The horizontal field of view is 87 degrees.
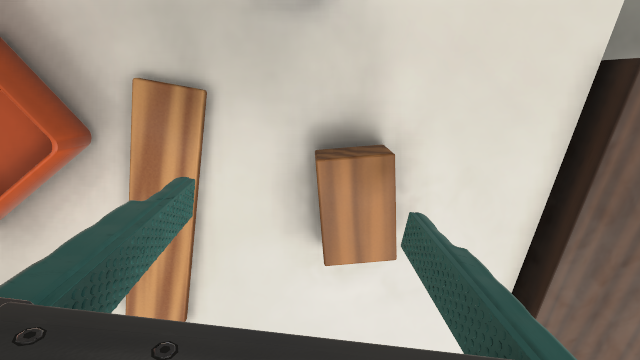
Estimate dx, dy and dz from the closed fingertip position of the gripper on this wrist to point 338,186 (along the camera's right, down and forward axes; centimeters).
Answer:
(2.5, -1.6, 5.2)

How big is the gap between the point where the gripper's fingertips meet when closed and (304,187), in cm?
9.4

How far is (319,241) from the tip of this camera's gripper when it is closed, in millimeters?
115

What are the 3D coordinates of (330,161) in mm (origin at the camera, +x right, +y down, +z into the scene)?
(8, -14, 253)

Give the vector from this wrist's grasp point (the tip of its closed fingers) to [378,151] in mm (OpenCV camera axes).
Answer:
(56, -43, 57)

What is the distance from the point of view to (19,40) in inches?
10.21

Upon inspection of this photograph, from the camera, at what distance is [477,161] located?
0.30 metres

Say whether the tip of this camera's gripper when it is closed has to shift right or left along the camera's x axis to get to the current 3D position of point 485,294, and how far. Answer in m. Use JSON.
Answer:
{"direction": "right", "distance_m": 0.073}

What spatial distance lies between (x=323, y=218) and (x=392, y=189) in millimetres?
58

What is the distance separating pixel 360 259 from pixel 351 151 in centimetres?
8.8

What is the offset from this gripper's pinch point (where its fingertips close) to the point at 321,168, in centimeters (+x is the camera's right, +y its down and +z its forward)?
(1.2, -2.9, 4.8)

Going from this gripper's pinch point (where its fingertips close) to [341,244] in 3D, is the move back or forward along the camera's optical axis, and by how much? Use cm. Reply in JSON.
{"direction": "forward", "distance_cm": 6.6}

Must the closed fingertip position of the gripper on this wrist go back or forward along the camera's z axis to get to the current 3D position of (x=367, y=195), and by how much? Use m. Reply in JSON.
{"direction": "forward", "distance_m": 0.055}

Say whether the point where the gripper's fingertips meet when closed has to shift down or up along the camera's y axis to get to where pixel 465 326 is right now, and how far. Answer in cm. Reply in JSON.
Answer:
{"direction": "down", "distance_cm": 3.6}

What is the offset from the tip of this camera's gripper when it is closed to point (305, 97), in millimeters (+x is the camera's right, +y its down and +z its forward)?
(-1, -88, 72)

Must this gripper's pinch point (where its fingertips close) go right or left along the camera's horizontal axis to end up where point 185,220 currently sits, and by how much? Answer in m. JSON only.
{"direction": "left", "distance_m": 0.064}

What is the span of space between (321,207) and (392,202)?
5.5cm

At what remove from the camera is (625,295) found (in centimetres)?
32.0

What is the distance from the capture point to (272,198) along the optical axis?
30.2 centimetres

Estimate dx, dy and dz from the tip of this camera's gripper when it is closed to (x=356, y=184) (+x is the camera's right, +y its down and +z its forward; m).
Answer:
(0.039, -0.017, 0.052)
